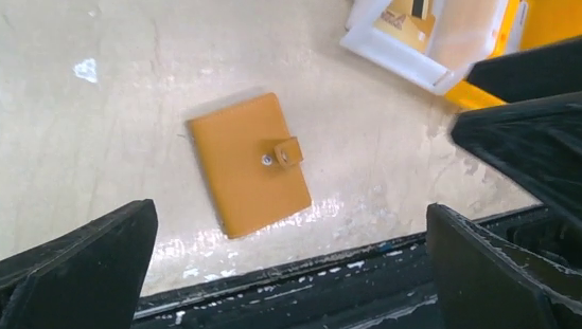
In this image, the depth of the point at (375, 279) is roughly 0.455 metres.
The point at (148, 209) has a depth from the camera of 0.143 metres.
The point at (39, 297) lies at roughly 0.086 metres from the camera.
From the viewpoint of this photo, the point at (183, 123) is 0.370 metres away.
